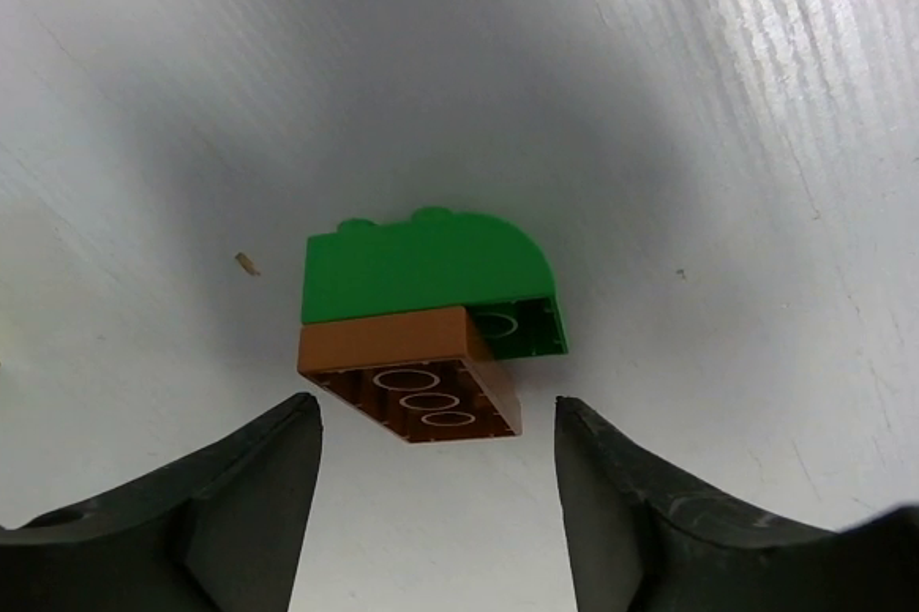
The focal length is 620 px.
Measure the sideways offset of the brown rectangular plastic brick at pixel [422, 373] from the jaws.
Left 1 millimetre.
